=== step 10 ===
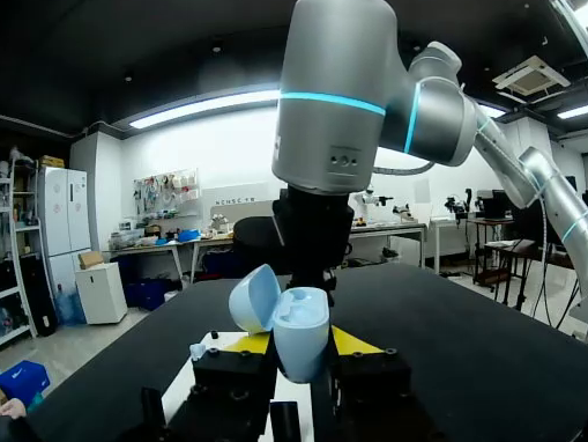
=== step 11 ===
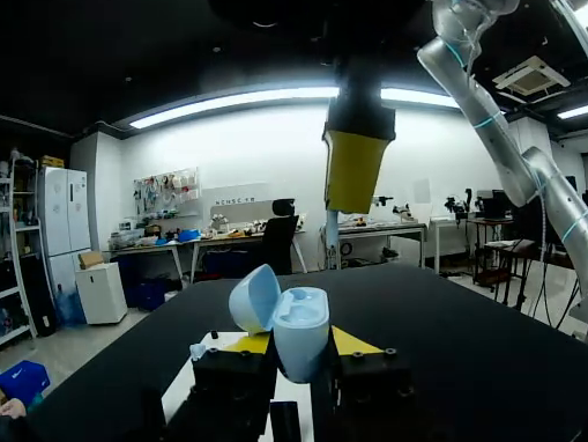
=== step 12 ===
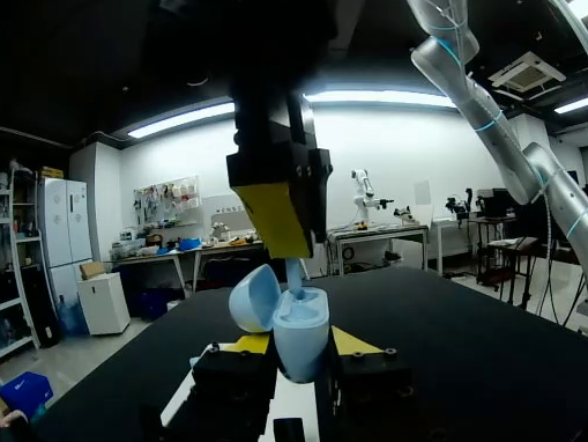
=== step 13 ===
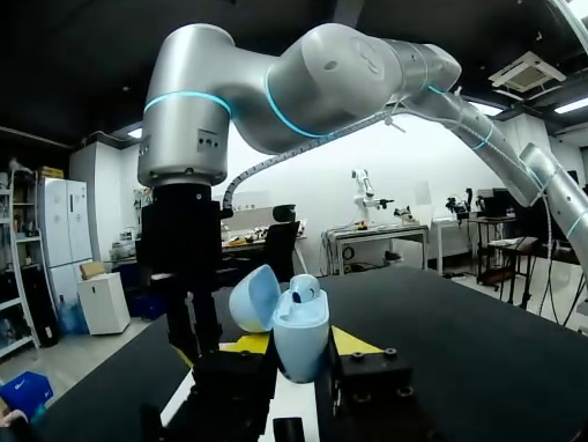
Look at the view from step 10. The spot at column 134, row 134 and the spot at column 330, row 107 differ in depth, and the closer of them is the spot at column 330, row 107.
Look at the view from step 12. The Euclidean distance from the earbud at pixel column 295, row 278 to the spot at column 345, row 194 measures 3.04 m.
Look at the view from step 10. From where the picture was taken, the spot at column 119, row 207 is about 3.16 m away.
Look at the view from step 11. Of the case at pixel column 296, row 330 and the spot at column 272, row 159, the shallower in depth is the case at pixel column 296, row 330.
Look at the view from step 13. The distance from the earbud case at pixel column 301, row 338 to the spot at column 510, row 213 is 3.47 m.
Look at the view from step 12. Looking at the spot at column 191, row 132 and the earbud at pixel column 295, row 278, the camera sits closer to the earbud at pixel column 295, row 278.
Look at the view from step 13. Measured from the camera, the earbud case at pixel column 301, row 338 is 0.09 m away.
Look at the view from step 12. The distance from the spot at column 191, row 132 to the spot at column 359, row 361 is 3.78 m.
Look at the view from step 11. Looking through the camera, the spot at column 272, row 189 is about 3.14 m away.
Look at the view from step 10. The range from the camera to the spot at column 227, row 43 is 2.42 m.
